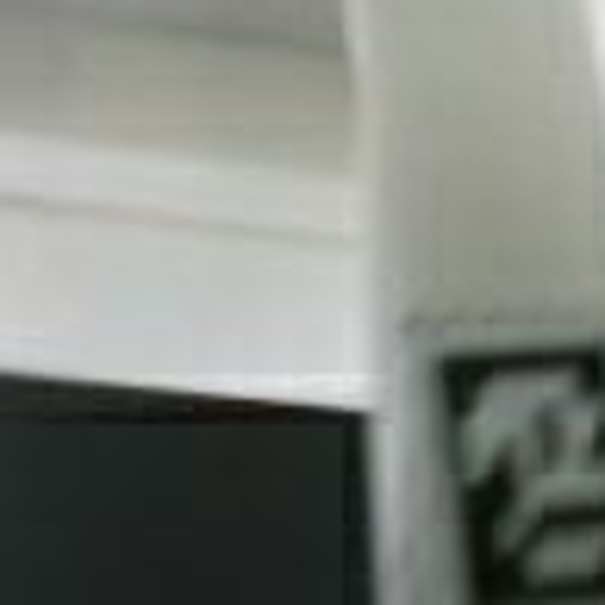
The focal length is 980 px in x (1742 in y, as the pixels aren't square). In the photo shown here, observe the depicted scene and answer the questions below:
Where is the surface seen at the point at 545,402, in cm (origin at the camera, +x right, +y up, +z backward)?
(2.7, -0.6, -10.6)

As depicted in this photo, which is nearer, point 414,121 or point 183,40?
point 414,121

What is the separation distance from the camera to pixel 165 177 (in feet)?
0.573

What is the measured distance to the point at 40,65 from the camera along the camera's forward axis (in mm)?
187

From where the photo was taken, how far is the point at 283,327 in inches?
7.16

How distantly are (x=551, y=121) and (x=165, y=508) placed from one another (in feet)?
0.443

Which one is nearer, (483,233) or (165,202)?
(483,233)

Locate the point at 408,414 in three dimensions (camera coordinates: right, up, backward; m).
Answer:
(0.012, -0.007, -0.107)

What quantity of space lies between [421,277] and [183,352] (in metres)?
0.079

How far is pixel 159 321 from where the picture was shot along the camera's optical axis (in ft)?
0.604

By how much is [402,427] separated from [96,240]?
8.8 cm

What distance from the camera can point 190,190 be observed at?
175 mm

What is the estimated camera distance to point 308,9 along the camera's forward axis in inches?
7.43

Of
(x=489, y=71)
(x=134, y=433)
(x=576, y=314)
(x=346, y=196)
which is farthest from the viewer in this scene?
(x=134, y=433)

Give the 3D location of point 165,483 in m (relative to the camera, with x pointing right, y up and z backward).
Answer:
(-0.032, -0.024, -0.235)

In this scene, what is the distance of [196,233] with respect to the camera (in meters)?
0.178

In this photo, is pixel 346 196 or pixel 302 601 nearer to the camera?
pixel 346 196

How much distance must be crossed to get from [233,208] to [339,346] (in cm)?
2.4

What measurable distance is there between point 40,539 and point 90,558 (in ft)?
0.039

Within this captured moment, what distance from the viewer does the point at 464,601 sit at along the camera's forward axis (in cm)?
9.6

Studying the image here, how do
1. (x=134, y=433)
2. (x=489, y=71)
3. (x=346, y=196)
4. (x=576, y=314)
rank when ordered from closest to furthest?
(x=576, y=314) → (x=489, y=71) → (x=346, y=196) → (x=134, y=433)

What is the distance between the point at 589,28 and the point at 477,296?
0.037 m

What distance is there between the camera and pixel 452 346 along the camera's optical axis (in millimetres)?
110
